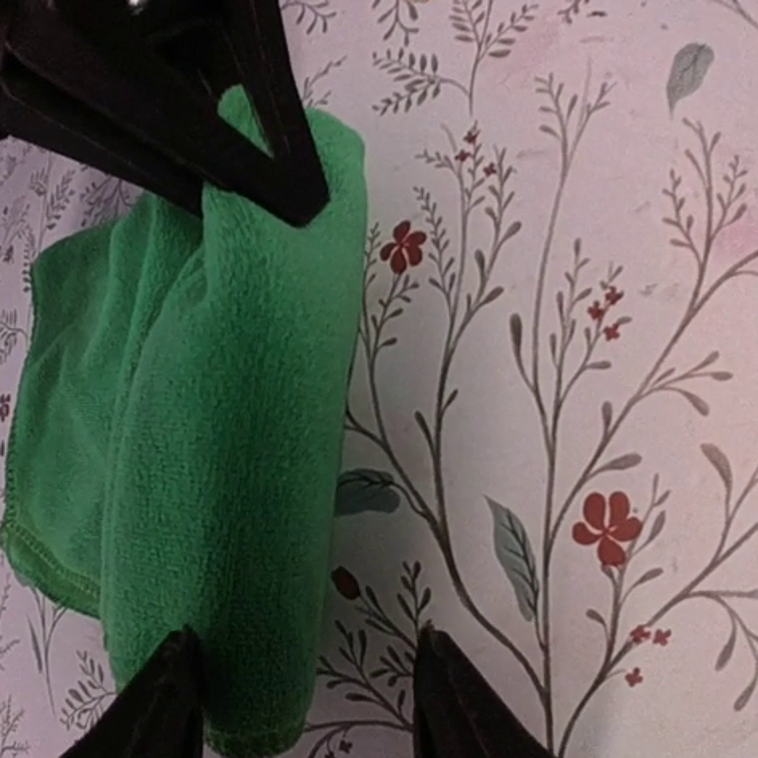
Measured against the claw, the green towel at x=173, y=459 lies left.
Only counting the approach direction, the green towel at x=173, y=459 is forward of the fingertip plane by 26 millimeters.
